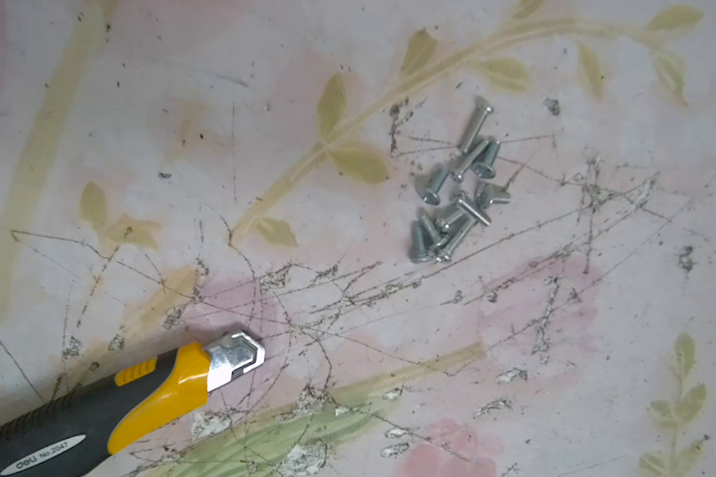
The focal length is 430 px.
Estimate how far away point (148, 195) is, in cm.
19.6
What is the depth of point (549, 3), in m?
0.20
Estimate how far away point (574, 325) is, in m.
0.23
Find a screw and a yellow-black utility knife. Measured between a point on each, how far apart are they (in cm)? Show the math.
Screw: pixel (482, 112), depth: about 20.2 cm
Yellow-black utility knife: pixel (19, 462), depth: about 18.8 cm
Difference in the image plane: about 25.3 cm
Depth difference = 20.2 - 18.8 = 1.4 cm
Straight-line distance = sqrt(difference in the image plane^2 + depth difference^2) = sqrt(25.3^2 + 1.4^2) = 25.3 cm
